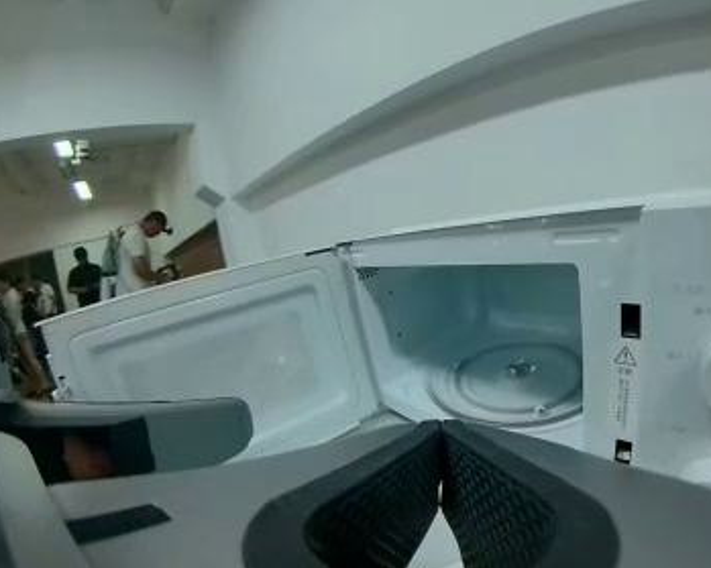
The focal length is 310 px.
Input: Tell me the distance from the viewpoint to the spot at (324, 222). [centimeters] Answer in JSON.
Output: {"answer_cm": 178}
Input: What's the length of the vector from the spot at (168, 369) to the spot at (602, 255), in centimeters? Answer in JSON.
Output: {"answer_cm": 41}
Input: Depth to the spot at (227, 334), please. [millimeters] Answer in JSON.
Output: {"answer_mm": 354}
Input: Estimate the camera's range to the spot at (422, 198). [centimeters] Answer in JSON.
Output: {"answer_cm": 119}
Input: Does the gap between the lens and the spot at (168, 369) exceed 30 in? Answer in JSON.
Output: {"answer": false}
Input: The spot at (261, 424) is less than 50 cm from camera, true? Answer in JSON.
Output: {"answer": true}
